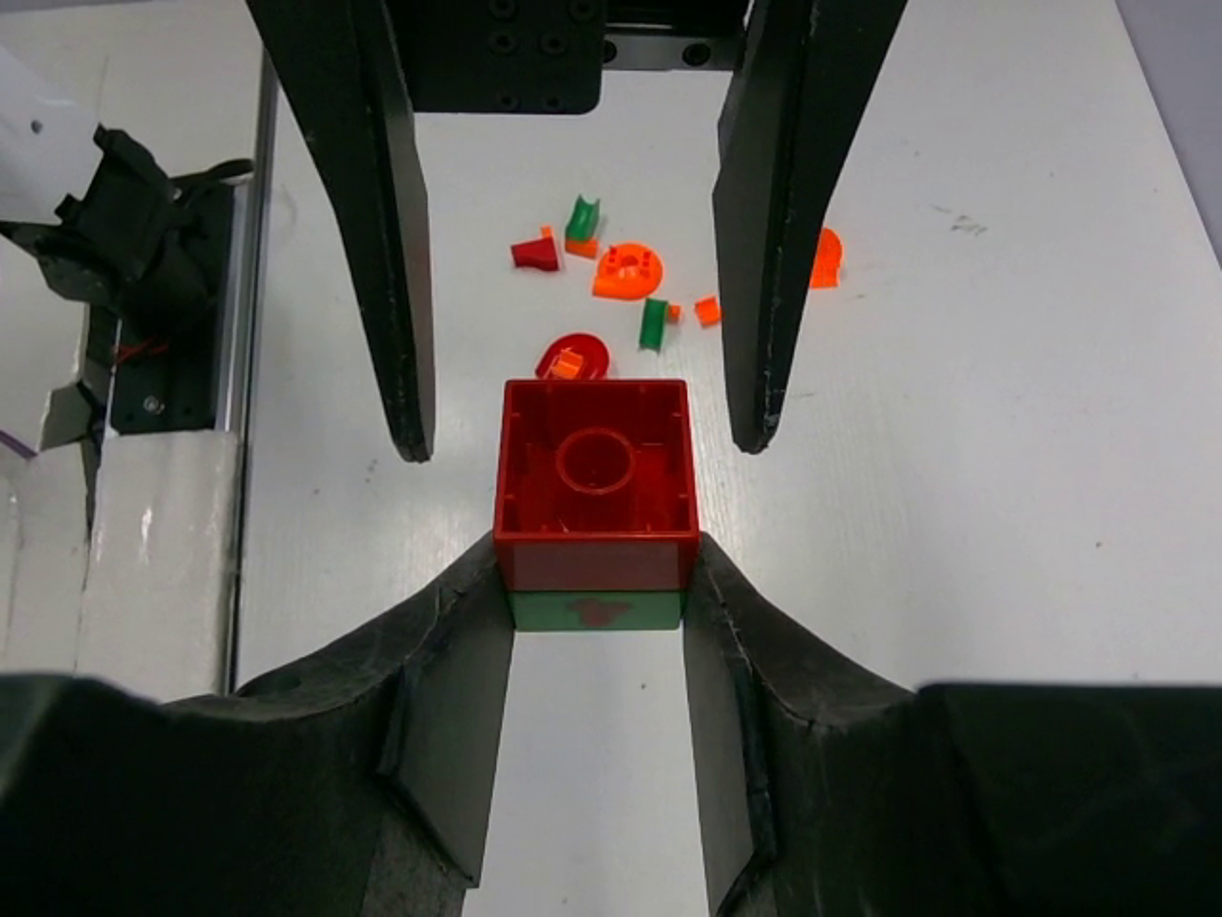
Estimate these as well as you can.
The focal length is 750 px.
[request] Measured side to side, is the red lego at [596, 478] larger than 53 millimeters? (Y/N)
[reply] N
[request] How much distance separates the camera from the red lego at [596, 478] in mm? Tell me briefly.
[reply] Around 127 millimeters.
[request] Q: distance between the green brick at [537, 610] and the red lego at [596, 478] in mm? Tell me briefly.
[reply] Somewhere around 27 millimeters.
